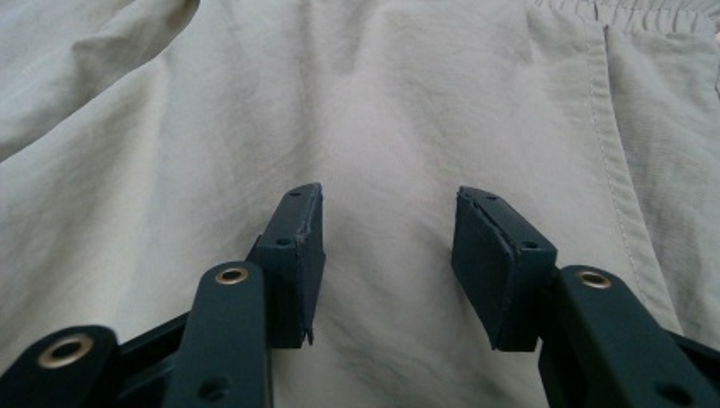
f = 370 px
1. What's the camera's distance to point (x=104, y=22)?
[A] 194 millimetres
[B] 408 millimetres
A
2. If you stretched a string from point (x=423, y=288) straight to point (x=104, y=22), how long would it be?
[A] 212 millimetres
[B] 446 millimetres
A
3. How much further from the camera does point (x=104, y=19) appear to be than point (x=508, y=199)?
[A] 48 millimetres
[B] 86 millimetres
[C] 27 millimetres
A
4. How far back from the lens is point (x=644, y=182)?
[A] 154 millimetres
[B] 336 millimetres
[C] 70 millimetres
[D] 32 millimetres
A
